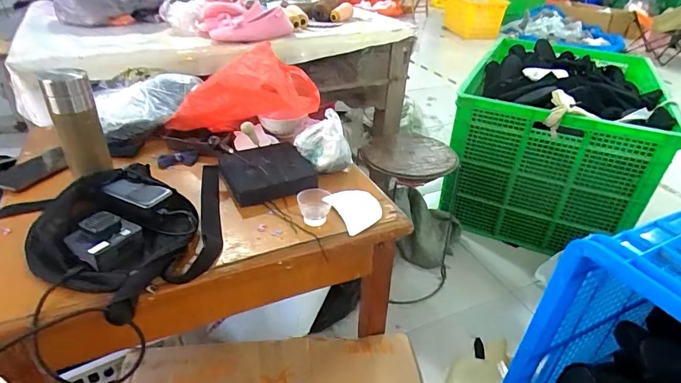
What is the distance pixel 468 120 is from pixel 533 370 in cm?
86.0

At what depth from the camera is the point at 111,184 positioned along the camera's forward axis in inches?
25.76

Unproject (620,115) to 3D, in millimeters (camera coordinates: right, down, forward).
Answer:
(908, -247, 1331)

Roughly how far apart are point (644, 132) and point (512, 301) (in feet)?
2.03

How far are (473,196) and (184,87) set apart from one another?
1065 millimetres

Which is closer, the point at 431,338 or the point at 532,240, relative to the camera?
the point at 431,338

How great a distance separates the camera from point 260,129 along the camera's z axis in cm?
91.2

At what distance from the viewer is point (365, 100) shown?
132.8 centimetres

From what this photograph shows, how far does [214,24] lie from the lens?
43.73 inches

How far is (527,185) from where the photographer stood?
4.604 ft

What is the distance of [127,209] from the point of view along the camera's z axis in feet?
2.11

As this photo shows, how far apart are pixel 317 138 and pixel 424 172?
440 millimetres

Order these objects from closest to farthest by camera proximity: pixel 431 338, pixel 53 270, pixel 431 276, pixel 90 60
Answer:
1. pixel 53 270
2. pixel 90 60
3. pixel 431 338
4. pixel 431 276

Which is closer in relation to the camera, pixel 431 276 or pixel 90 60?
pixel 90 60

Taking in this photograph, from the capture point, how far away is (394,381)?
2.396 feet

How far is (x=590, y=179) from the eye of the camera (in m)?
1.31

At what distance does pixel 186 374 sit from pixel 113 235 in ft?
1.06

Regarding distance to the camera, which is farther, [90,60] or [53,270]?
[90,60]

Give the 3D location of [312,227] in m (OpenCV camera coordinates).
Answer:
(-0.045, 0.057, 0.651)

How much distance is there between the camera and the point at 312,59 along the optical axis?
115.4cm

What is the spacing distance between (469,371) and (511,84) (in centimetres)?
107.9

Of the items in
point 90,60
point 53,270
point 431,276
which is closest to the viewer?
point 53,270

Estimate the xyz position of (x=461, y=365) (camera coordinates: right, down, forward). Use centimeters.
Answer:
(31.6, 45.4, 107.3)
